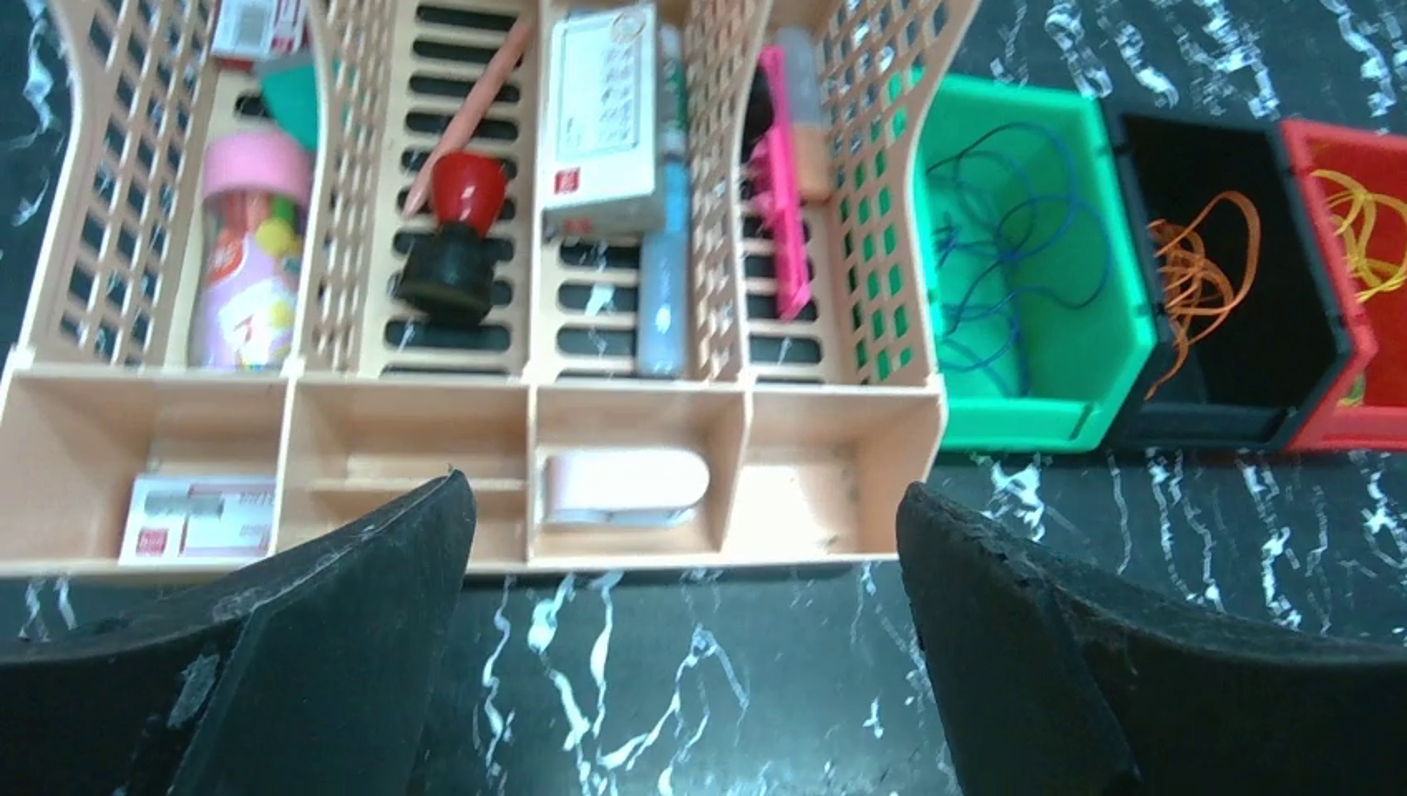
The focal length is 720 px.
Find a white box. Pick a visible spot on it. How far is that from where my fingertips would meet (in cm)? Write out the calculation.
Where the fingertips would meet: at (678, 490), depth ≈ 14.9 cm
White box: at (603, 203), depth ≈ 33.3 cm
Forward = object depth − fingertip depth = 33.3 − 14.9 = 18.4 cm
Right of the fingertips ≈ -3.8 cm
Down from the fingertips ≈ -11.1 cm
Total distance = √(forward² + right² + down²) = √(18.4² + (-3.8)² + (-11.1)²) = 21.8 cm
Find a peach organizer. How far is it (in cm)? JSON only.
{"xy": [394, 405], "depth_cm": 26.6}
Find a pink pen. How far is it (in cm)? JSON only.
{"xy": [774, 156], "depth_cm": 38.1}
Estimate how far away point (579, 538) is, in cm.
29.6
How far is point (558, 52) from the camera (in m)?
0.360
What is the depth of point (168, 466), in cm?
29.6
